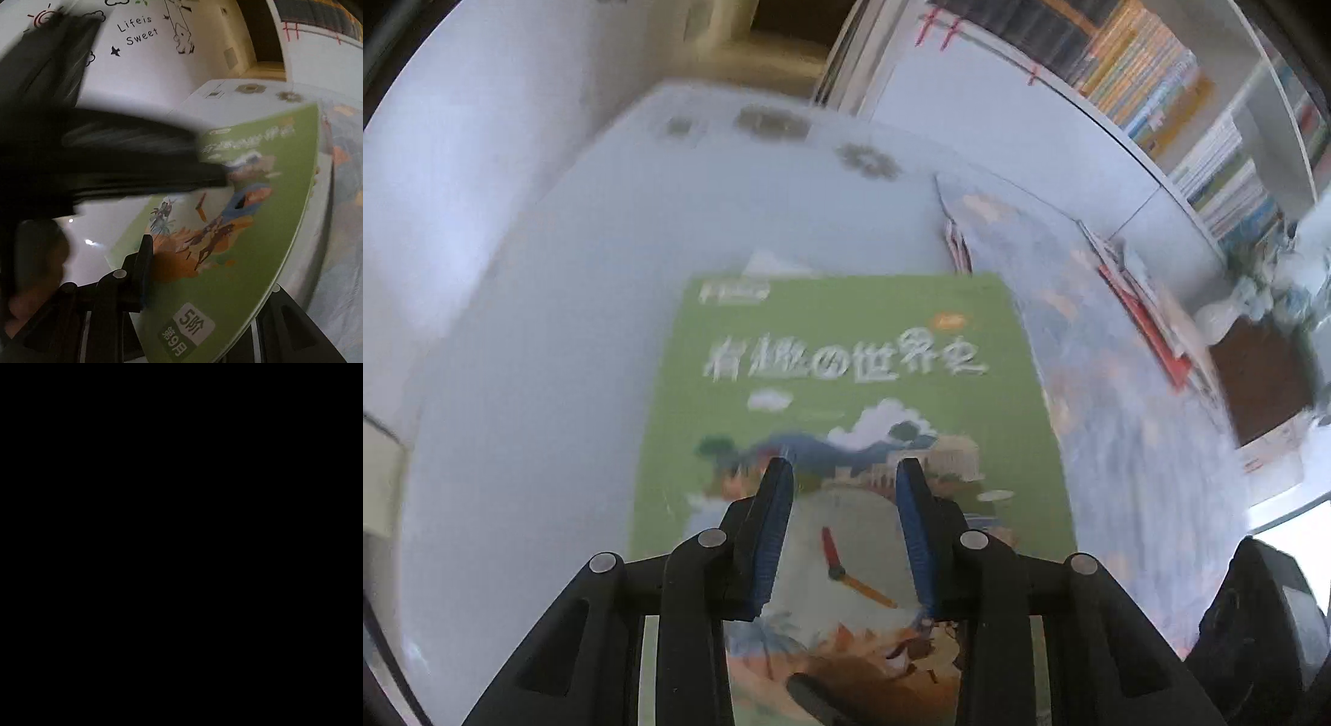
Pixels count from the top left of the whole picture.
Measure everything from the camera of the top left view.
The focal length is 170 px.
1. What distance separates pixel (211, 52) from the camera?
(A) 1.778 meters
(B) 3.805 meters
A
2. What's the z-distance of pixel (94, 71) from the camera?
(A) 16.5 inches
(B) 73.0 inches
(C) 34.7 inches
C
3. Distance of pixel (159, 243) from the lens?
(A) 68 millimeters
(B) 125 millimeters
B
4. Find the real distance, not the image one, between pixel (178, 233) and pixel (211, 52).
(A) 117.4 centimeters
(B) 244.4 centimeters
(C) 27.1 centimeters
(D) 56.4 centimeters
B
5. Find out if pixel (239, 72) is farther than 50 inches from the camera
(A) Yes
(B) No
A
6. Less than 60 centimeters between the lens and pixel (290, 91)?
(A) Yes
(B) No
A
